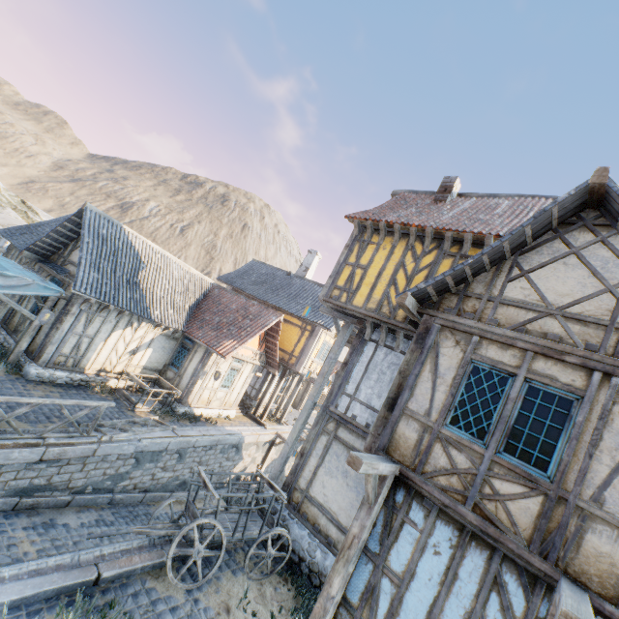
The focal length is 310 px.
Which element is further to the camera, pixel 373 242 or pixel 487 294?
pixel 373 242

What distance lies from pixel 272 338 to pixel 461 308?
40.2ft

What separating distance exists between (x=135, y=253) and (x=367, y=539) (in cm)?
1382

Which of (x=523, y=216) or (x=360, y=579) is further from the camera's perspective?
(x=523, y=216)

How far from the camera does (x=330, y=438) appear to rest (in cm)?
898

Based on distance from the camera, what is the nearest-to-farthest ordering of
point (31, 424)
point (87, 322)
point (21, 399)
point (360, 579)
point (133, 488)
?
point (360, 579) < point (21, 399) < point (31, 424) < point (133, 488) < point (87, 322)

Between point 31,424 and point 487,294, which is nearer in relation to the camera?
point 487,294

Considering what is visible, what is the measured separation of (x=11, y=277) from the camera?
32.7 feet

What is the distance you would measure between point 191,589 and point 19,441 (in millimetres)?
5374

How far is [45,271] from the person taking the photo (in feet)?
42.4

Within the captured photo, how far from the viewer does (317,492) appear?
8617 millimetres

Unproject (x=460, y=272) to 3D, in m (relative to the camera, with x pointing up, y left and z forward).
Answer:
(0.73, -2.96, 6.05)

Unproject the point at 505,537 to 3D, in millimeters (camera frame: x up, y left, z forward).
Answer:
(-3271, -2813, 4445)

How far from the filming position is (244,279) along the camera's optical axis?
907 inches

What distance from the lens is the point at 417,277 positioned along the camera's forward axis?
29.2 ft

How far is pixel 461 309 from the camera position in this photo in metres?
6.19

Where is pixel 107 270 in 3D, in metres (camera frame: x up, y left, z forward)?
(1.55, 7.99, 12.26)

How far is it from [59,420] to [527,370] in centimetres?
1210

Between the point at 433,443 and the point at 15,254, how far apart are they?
20228 mm

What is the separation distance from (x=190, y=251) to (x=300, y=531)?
246 ft

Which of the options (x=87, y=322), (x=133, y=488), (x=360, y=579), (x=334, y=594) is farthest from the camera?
(x=87, y=322)

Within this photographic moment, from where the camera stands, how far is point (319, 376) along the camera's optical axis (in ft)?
33.5

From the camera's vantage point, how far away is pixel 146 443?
10555 millimetres
